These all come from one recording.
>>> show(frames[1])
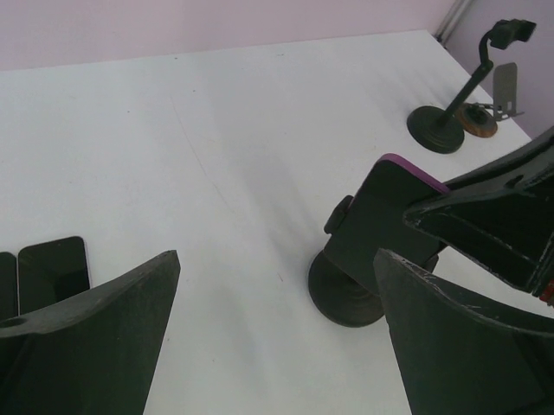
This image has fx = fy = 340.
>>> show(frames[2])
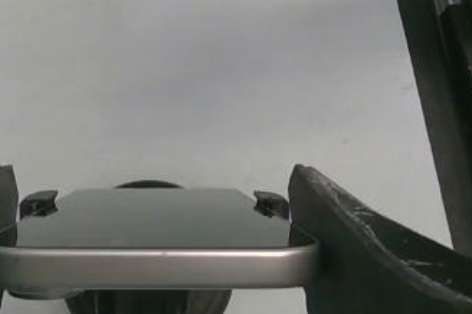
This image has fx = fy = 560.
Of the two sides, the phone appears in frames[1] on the left.
